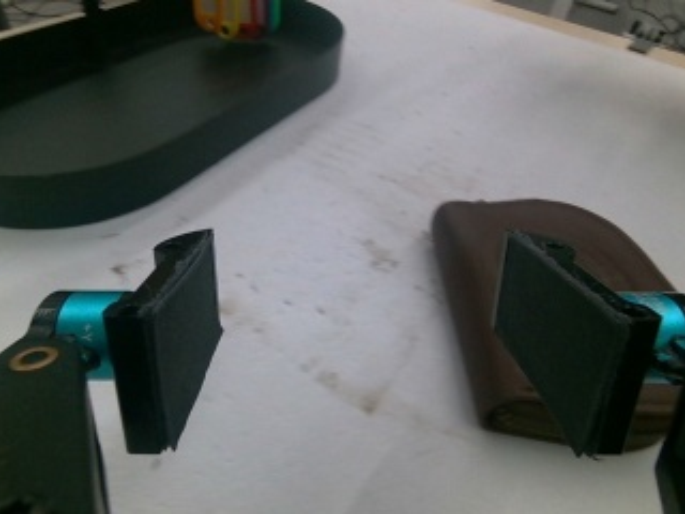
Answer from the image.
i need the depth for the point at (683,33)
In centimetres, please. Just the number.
241.7

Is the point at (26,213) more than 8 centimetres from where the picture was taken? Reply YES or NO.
YES

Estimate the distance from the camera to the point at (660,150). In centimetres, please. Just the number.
33.1

